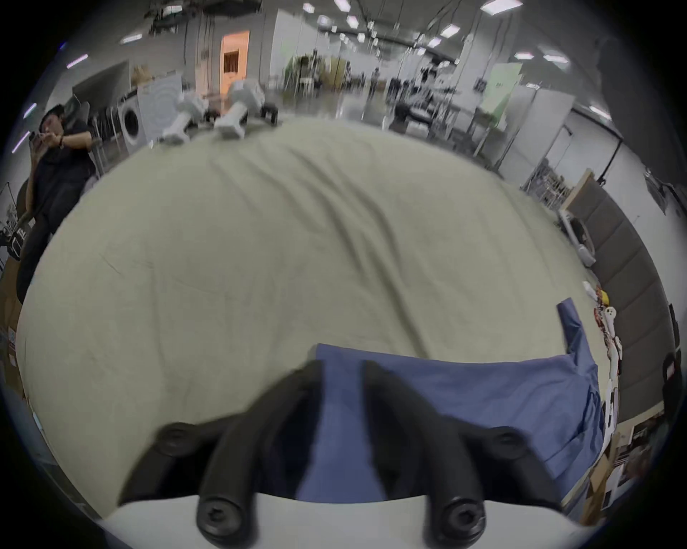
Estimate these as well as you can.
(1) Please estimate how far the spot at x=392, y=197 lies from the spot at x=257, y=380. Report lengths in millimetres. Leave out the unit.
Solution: 321
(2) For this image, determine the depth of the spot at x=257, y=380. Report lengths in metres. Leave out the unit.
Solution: 0.137
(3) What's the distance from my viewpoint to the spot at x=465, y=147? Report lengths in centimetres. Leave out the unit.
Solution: 293.8
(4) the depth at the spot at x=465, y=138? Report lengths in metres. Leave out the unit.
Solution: 3.282
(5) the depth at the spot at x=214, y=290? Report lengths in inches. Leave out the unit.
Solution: 6.8
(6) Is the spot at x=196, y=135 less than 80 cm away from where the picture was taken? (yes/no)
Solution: Yes.
